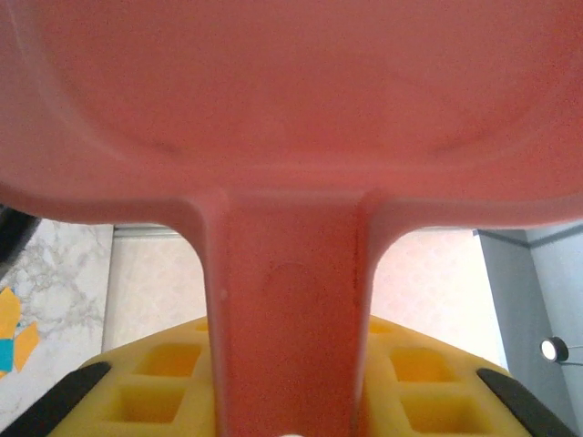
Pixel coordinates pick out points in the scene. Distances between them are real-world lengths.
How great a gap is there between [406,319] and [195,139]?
2.949 feet

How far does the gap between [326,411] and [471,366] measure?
0.090 feet

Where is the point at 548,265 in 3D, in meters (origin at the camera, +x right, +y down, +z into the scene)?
(2.100, 0.394, 2.864)

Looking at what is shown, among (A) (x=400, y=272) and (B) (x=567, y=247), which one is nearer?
(A) (x=400, y=272)

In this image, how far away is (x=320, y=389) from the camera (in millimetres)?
65

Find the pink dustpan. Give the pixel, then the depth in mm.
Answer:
[291, 109], 79 mm

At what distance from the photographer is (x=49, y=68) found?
7.9 centimetres

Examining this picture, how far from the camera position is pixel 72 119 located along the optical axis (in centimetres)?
7.9

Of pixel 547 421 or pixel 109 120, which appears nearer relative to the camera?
pixel 547 421

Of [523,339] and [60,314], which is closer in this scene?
[60,314]

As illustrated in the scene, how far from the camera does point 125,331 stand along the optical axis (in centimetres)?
79.9

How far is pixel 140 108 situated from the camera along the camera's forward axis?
8.3cm

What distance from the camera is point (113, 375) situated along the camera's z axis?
0.061 meters

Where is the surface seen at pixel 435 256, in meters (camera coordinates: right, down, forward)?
(0.385, 0.104, 0.941)

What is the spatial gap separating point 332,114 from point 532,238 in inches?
142.01

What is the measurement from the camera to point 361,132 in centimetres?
7.9

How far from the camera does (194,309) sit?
2.721ft

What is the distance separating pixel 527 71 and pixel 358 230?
53 mm
